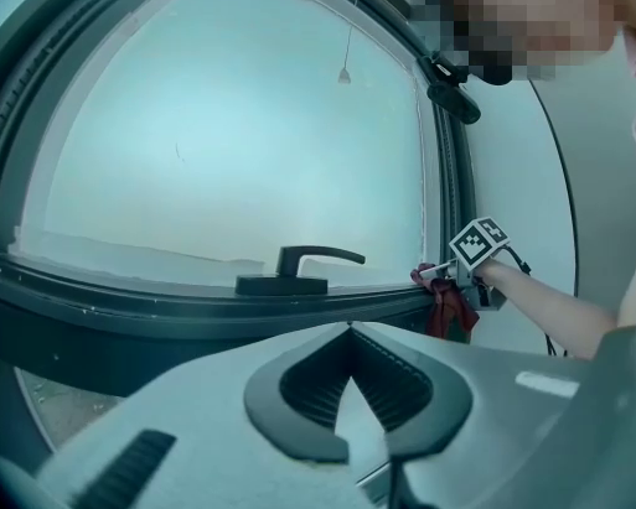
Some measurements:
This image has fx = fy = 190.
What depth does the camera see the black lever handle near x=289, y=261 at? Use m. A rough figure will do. Close to 0.24m.
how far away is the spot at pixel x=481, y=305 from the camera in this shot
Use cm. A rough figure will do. That's 27cm.
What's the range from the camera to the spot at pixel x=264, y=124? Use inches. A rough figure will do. Looks like 9in.
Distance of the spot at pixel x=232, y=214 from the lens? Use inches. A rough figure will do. Looks like 9in.
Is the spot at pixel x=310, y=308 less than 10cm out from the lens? no
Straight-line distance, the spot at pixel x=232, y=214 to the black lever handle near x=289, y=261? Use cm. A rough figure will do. Looks like 10cm.
